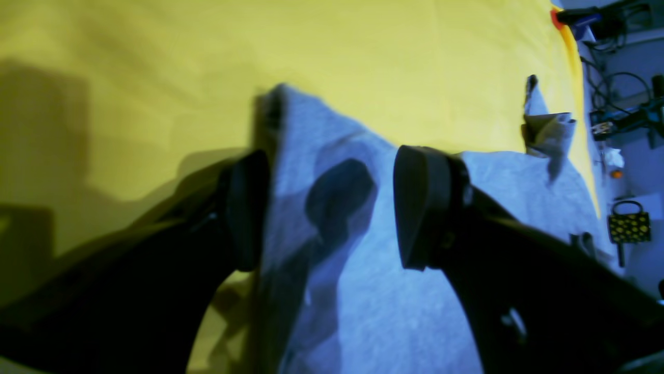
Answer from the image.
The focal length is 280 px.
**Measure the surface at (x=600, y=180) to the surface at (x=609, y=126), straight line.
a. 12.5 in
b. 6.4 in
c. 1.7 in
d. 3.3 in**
b

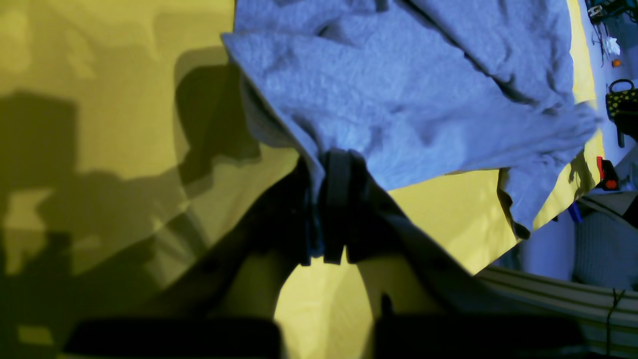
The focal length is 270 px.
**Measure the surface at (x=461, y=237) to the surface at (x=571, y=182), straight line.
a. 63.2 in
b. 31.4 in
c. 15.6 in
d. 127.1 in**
c

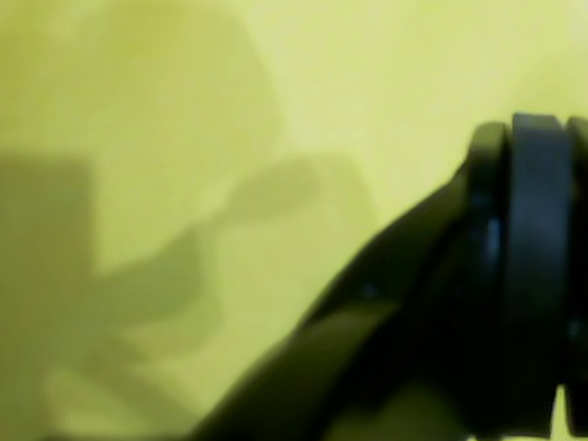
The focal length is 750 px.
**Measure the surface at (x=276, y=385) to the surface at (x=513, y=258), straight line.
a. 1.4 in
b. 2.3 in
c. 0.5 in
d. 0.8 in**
a

